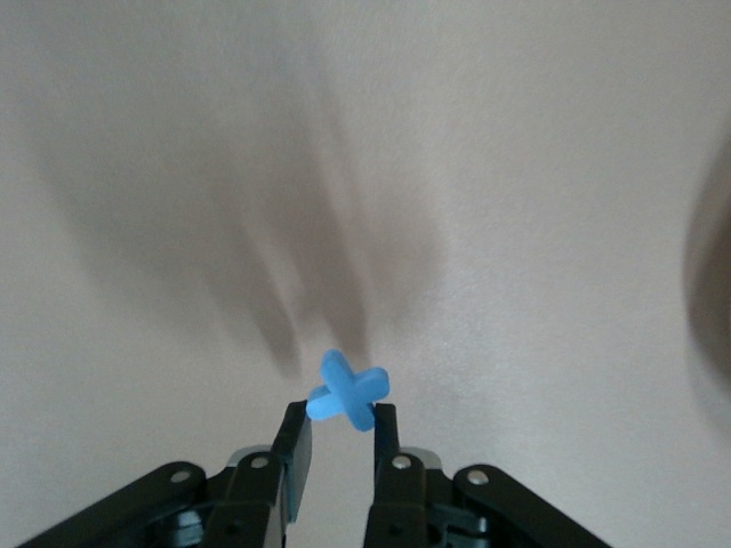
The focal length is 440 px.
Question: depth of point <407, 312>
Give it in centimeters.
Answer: Looks like 18.0 cm.

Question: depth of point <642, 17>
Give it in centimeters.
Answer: Looks like 15.0 cm.

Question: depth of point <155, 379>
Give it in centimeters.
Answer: Looks like 18.6 cm.

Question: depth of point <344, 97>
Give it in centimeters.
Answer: Looks like 15.5 cm.

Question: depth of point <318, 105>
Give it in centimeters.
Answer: Looks like 15.6 cm.

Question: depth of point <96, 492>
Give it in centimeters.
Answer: Looks like 20.3 cm.

